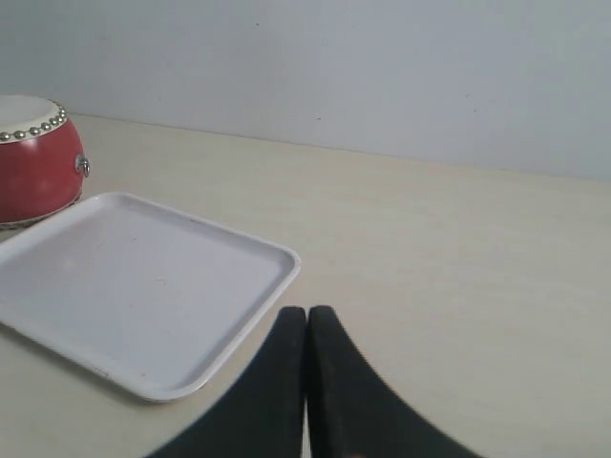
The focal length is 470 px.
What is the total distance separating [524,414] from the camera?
0.316m

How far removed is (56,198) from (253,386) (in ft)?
1.527

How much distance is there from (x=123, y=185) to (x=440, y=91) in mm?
417

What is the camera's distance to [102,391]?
31.7 centimetres

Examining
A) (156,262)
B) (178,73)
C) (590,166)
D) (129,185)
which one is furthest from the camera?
(178,73)

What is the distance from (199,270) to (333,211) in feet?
0.570

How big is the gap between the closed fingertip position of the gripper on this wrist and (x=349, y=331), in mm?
262

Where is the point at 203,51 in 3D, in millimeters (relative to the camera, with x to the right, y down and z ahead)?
(-142, -227, 671)

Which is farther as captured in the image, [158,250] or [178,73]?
[178,73]

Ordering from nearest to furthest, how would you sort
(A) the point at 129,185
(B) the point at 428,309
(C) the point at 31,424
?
(C) the point at 31,424, (B) the point at 428,309, (A) the point at 129,185

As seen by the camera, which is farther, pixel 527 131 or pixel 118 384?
pixel 527 131

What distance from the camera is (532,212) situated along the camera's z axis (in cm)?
55.5

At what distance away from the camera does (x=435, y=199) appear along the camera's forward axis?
0.570 meters

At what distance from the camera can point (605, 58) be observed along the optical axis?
549 mm

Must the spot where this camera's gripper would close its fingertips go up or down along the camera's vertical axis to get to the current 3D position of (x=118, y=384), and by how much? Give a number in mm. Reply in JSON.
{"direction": "down", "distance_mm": 84}

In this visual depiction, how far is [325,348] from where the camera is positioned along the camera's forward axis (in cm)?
9.3

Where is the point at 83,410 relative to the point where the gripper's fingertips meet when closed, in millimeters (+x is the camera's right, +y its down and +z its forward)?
(-143, 94, 184)

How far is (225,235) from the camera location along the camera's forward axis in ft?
1.576

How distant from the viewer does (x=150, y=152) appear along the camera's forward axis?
2.147 ft

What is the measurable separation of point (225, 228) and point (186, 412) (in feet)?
0.693

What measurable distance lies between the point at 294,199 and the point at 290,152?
140 millimetres

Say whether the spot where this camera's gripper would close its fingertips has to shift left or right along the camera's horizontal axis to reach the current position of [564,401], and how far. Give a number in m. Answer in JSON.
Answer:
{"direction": "right", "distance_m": 0.178}

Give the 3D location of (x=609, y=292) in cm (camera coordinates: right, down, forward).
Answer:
(27.9, 7.4, 43.4)

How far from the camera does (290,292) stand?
0.408 metres

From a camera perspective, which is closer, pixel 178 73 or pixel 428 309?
pixel 428 309

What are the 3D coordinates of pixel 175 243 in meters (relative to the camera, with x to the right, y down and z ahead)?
(-0.127, 0.032, 0.463)

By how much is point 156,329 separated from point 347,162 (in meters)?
0.370
